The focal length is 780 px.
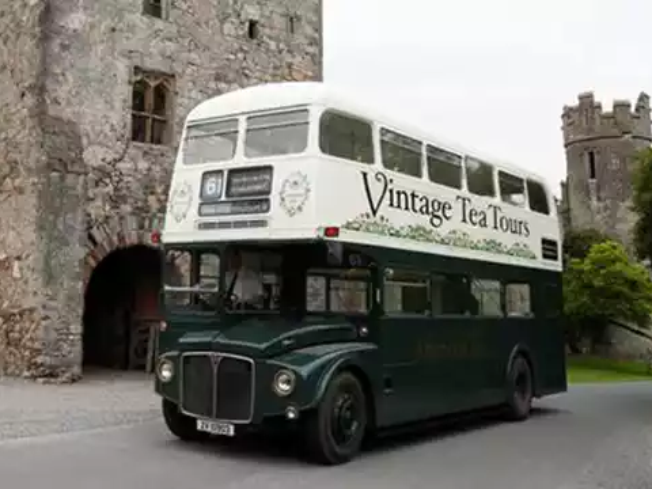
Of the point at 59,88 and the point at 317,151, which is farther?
the point at 59,88

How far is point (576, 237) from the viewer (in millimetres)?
41833

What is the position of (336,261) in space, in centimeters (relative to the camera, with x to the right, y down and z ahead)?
(11, 19, 854)

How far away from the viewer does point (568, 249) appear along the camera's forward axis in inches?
1644

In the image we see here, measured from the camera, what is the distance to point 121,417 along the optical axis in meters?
11.1

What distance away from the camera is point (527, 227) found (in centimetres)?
1292

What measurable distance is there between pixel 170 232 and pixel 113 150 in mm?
8322

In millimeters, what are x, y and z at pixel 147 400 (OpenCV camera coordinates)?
(-3039, 2646, 13222)

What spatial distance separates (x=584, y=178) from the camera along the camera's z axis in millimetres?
44544

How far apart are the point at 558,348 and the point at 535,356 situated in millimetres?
1059

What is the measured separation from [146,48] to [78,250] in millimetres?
5023

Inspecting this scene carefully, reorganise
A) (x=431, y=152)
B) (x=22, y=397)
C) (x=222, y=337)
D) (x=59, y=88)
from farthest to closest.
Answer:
1. (x=59, y=88)
2. (x=22, y=397)
3. (x=431, y=152)
4. (x=222, y=337)

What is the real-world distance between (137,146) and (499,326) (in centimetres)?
941

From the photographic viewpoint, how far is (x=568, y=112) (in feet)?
151

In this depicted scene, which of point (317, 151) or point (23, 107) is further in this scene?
point (23, 107)

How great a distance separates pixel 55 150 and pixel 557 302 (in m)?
10.2

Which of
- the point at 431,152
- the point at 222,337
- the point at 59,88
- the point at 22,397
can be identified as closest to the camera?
the point at 222,337

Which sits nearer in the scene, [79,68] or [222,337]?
[222,337]

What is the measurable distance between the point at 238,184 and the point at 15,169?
928 cm

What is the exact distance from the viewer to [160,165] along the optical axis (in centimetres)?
1776

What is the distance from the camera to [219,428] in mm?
8122

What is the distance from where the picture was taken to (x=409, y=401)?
9496 millimetres

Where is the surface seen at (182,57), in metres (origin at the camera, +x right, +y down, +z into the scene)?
(-3.39, -4.41, 18.38)
